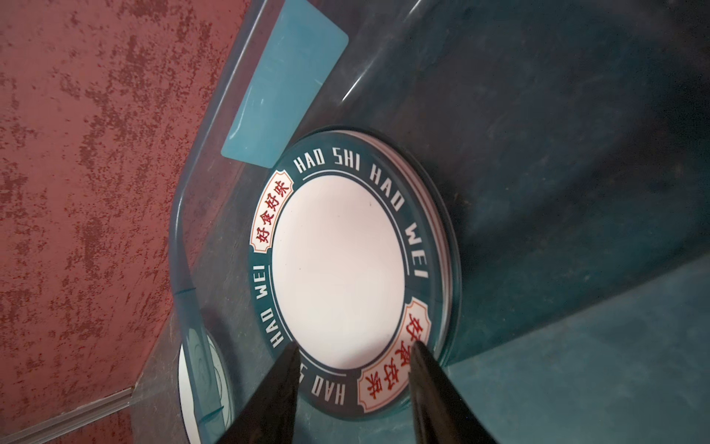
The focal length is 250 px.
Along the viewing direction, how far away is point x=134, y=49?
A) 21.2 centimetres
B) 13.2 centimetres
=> A
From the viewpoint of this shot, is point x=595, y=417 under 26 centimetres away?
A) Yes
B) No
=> A
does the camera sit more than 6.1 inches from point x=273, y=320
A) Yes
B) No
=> A
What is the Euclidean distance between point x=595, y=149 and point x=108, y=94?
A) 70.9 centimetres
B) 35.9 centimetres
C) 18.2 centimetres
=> B
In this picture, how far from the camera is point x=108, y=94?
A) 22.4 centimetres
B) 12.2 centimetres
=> A
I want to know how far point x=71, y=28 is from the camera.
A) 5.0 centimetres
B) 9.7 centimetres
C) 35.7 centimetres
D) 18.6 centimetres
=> D
